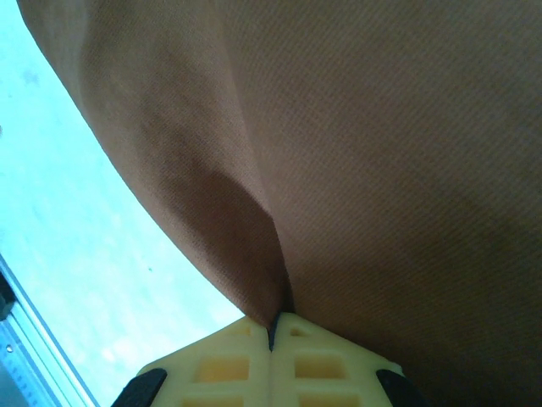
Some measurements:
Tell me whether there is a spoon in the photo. No, there is no spoon in view.
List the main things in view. Brown fabric, yellow gripper fingers, pale surface, metal rail-like edge
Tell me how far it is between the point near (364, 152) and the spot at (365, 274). 3 cm.
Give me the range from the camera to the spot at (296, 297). 9 cm.
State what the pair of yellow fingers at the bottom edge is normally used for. They are used for gripping and picking up objects.
